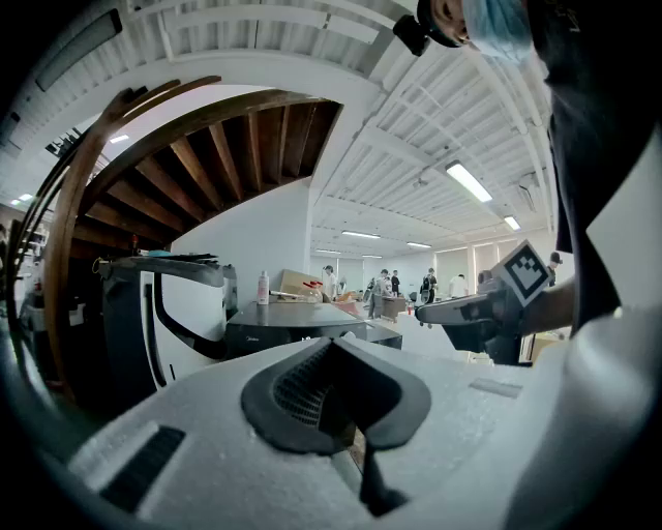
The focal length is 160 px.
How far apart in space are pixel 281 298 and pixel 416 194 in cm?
288.7

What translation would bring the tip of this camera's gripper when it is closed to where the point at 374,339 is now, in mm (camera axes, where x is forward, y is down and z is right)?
(1116, 598, 358)

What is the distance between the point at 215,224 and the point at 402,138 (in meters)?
2.49

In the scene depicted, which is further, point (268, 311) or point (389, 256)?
point (389, 256)

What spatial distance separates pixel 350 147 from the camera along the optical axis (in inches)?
56.64

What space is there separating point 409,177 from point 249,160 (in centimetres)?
226.4

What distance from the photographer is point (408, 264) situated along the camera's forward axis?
16.639ft

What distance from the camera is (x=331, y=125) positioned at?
129.8cm

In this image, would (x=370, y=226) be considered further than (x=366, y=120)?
Yes

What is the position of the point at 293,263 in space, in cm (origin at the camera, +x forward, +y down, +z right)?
(207.5, 1.4, -52.0)

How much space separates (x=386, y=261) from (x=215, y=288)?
17.642 feet

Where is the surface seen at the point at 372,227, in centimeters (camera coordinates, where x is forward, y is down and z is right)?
(444.7, -103.5, 120.5)

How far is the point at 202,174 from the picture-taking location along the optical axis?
3.398 feet

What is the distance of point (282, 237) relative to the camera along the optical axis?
202.7cm

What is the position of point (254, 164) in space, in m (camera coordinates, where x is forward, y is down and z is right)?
(1.322, -0.984, -0.767)

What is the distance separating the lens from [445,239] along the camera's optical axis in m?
4.32

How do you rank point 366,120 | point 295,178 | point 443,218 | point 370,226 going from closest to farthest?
point 366,120
point 295,178
point 443,218
point 370,226

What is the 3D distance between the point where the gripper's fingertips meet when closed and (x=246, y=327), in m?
0.57

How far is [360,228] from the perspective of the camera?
4.60 metres

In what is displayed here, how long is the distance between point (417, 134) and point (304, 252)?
205.2cm

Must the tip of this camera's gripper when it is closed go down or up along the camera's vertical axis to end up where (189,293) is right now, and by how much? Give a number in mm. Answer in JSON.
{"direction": "down", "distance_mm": 92}

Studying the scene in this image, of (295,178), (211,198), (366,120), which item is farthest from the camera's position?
(295,178)

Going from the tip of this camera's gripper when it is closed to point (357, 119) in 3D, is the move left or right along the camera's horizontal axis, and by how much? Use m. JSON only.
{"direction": "right", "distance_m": 0.219}

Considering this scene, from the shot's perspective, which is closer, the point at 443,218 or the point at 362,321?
the point at 362,321

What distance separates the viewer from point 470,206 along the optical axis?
8.500 ft

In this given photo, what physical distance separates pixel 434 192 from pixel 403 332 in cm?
297.9

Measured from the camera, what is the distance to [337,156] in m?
1.60
